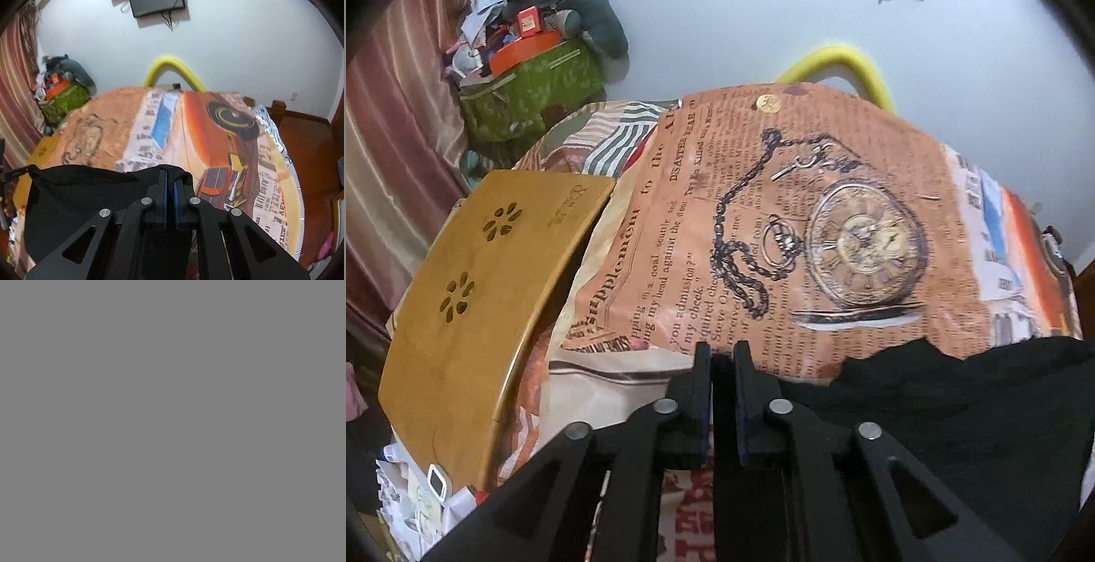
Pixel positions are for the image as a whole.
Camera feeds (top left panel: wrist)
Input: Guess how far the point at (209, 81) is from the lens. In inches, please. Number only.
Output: 40.2
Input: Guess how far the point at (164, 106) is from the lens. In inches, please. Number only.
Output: 15.3
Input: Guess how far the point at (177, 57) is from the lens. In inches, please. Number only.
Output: 36.2
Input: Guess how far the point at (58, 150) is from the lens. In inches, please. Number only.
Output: 16.1
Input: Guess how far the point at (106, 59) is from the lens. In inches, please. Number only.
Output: 39.6
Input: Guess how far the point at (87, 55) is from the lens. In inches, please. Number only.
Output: 38.3
